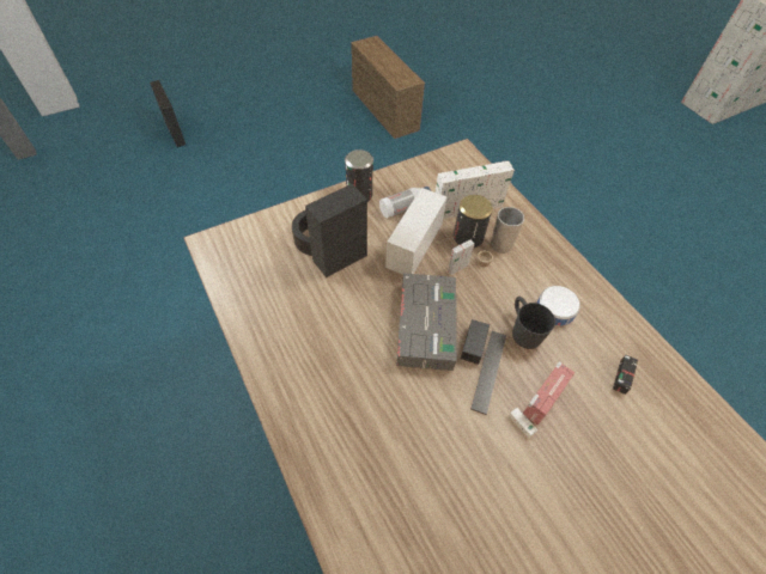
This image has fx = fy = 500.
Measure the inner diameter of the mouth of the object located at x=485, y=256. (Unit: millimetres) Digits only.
29
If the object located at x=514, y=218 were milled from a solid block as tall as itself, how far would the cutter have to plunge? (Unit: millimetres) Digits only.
95
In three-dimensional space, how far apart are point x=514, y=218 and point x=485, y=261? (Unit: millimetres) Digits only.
118
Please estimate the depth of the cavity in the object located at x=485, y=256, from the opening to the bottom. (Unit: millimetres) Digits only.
15
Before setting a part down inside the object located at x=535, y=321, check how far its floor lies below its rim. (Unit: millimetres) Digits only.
63
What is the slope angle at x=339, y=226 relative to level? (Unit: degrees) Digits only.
90
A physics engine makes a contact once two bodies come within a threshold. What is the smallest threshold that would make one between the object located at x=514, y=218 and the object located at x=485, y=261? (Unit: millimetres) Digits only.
27
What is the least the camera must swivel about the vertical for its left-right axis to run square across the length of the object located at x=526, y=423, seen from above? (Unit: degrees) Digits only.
39
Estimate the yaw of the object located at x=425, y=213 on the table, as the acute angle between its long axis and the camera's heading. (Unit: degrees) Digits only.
24
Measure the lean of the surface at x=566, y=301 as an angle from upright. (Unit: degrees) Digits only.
90
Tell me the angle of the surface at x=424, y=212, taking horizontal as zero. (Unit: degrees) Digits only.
0
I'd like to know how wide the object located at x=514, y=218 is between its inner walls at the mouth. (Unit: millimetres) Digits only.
55
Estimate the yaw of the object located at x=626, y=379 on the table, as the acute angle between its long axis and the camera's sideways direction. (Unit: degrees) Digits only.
62
